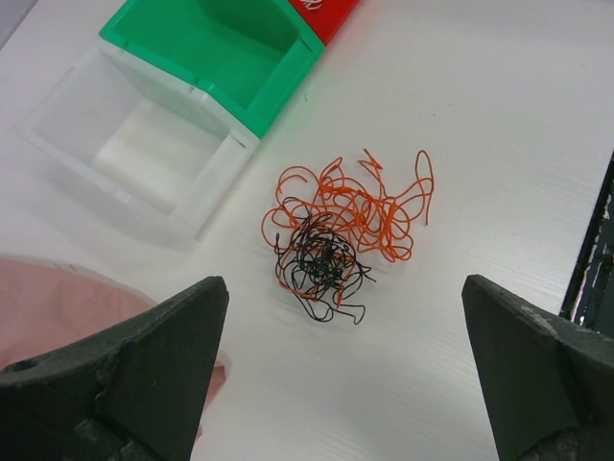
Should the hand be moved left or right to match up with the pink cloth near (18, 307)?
left

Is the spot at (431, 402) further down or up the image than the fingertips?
down

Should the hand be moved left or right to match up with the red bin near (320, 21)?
left

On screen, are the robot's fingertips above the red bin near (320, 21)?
no

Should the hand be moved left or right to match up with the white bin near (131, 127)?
left

